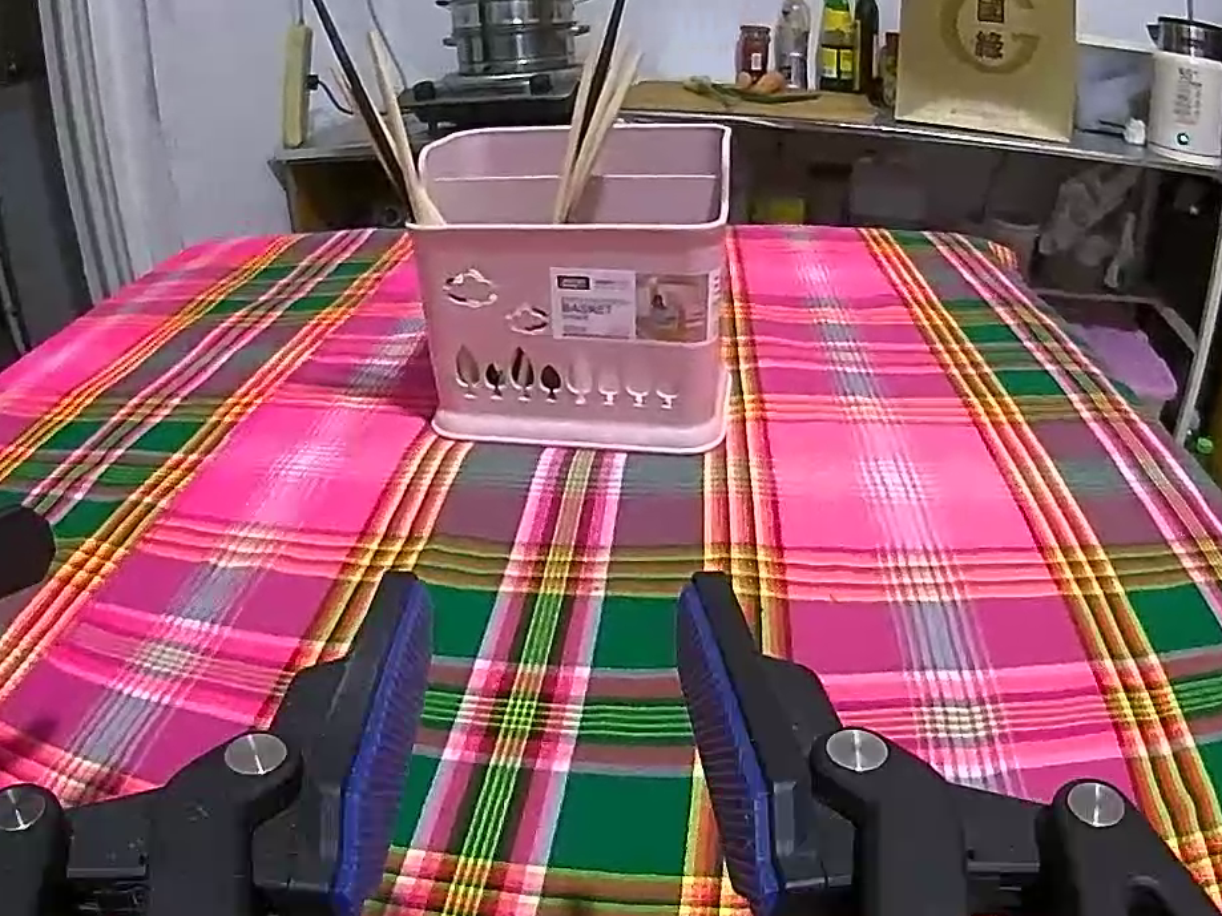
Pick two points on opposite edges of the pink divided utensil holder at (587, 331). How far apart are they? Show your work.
True span ≈ 14.1 cm
Opposite edges: (420, 288), (726, 288)
Span in pixels = 726 - 420 = 306 px
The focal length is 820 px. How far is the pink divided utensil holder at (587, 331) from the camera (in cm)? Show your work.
Depth = focal length * true span / span in pixels = 820 * 14.1 / 306 = 37.8 cm
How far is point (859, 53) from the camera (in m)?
1.452
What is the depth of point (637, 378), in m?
0.375
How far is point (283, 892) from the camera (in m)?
0.061
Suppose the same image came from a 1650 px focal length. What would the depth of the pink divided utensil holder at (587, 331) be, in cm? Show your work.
Depth = focal length * true span / span in pixels = 1650 * 14.1 / 306 = 76.0 cm
